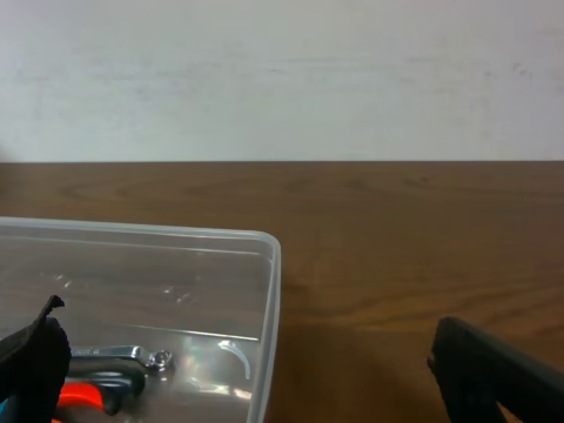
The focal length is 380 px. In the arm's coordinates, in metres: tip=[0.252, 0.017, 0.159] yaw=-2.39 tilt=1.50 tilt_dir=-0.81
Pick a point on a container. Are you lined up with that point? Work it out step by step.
Container: at (165, 288)
Where the gripper would land if lowered vertically: below the image
Offset right in the image ≈ -0.075 m
Offset up in the image ≈ 0.170 m
Image right, in the arm's axes = (cos(yaw), sin(yaw)) = (cos(-2.39), sin(-2.39)) = (-0.731, -0.683)
Image up, in the arm's axes = (-sin(yaw), cos(yaw)) = (0.683, -0.731)
Move = offset right × image right + offset up × image up = -0.075 × (-0.731, -0.683) + 0.170 × (0.683, -0.731) = (0.171, -0.073) m
New position = tip + move = (0.252, 0.017) + (0.171, -0.073) = (0.423, -0.056) m
Length of the move = √(0.171² + (-0.073)²) = 0.186 m
Lined up (within 0.02 m)? 0.186 ≥ 0.02, so no
